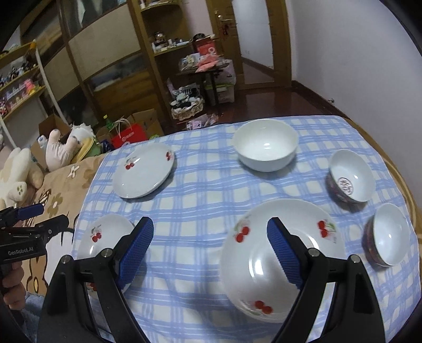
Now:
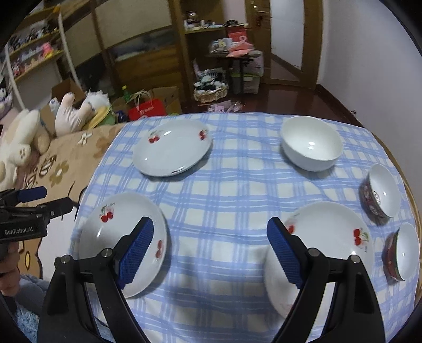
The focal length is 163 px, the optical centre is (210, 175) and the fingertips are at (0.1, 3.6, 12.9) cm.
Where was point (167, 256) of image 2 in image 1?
[142, 263]
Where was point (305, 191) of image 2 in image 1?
[260, 192]
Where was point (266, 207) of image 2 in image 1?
[222, 212]
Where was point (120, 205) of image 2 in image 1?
[106, 226]
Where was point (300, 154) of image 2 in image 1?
[250, 158]
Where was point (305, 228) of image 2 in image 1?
[260, 228]
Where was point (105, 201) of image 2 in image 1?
[94, 224]
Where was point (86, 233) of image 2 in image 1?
[82, 253]
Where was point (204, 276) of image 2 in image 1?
[170, 277]
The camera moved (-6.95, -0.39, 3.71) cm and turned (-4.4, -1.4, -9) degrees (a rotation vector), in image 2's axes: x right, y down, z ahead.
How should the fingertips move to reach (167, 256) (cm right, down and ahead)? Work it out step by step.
Match in image 1: (142, 263)
Lens distortion: too large to triangulate
Estimated depth: about 21.1 cm
Right of the camera: about -6.3 cm
Down from the camera: about 11.9 cm
Offset = (right, down, depth) - fingertips = (-6.3, 11.9, 21.1) - (0.1, 3.6, 12.9) = (-6.4, 8.3, 8.2) cm
Between the fingers? no
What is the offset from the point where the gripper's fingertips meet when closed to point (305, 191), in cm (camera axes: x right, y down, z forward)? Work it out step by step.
Match in image 1: (260, 192)
Lens distortion: too large to triangulate
Estimated depth: about 24.4 cm
Right of the camera: about 16.2 cm
Down from the camera: about 2.8 cm
Offset = (right, down, depth) - fingertips = (16.2, 2.8, 24.4) - (0.1, 3.6, 12.9) = (16.1, -0.8, 11.5) cm
Between the fingers? no
